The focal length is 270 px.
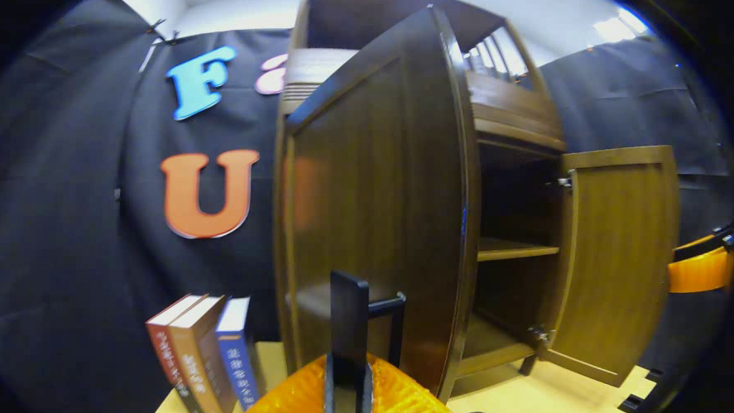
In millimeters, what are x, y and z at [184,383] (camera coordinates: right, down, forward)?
(-291, 309, 252)

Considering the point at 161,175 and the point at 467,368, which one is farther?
the point at 161,175

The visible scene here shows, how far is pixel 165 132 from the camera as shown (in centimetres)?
64.1

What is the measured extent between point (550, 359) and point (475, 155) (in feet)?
1.997

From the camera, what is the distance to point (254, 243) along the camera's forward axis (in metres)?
0.705

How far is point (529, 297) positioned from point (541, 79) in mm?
585

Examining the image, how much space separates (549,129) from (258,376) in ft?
2.500

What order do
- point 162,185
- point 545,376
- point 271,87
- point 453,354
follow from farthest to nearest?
point 271,87 → point 162,185 → point 545,376 → point 453,354

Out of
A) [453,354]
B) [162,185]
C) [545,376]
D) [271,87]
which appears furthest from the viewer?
[271,87]

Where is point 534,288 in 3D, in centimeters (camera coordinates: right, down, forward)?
(39.0, 19.6, 49.5)

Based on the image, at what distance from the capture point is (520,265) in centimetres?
55.3

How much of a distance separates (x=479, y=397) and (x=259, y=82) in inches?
45.52

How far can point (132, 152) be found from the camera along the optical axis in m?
0.589

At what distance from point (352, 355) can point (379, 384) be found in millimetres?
20

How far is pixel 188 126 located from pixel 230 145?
0.179 metres

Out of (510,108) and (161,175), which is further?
(161,175)

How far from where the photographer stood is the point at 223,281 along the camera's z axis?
0.673 metres

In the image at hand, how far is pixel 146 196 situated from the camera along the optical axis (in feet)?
1.999

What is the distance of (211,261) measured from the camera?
667 millimetres

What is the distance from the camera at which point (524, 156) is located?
0.458 meters

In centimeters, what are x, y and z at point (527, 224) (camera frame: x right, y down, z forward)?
(37.9, 3.5, 54.3)

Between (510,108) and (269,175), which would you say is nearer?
(510,108)

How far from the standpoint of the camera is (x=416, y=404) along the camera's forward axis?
7.2cm
